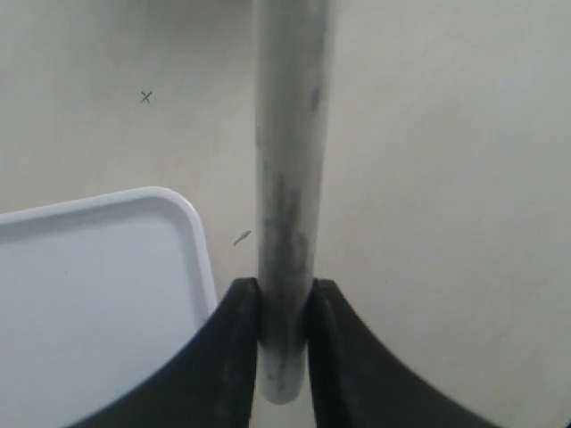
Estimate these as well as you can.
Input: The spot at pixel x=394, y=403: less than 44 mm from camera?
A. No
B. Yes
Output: A. No
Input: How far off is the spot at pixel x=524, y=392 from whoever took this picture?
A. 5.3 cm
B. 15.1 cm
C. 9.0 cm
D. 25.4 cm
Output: D. 25.4 cm
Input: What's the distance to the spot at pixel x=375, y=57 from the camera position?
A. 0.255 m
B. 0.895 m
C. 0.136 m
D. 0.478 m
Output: A. 0.255 m
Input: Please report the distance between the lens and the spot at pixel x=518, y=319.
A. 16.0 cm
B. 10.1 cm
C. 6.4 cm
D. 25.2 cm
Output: D. 25.2 cm
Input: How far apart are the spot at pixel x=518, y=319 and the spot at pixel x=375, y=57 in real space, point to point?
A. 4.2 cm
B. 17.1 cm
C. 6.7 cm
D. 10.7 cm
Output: B. 17.1 cm
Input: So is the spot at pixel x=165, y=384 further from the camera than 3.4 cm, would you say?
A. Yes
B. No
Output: A. Yes
